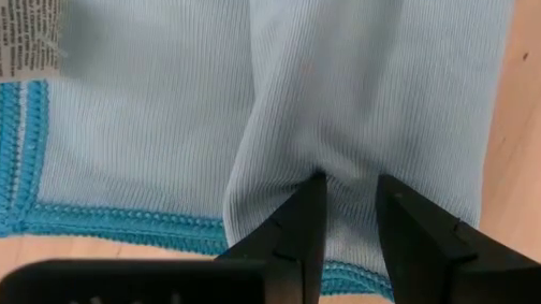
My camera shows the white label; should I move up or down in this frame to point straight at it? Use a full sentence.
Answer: For the jaws to point directly at the white label, the camera frame direction is up.
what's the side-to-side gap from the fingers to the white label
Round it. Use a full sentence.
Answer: Relative to the jaws, the side-to-side position of the white label is 9 centimetres left.
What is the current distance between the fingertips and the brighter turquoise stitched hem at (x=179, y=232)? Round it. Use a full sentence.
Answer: The straight-line distance between the gripper tips and the brighter turquoise stitched hem at (x=179, y=232) is 6 centimetres.
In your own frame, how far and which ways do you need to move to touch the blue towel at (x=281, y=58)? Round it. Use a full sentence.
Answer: The TCP reaches the blue towel after a tool-frame translation of 2 centimetres left, 4 centimetres up and 0 centimetres forward.
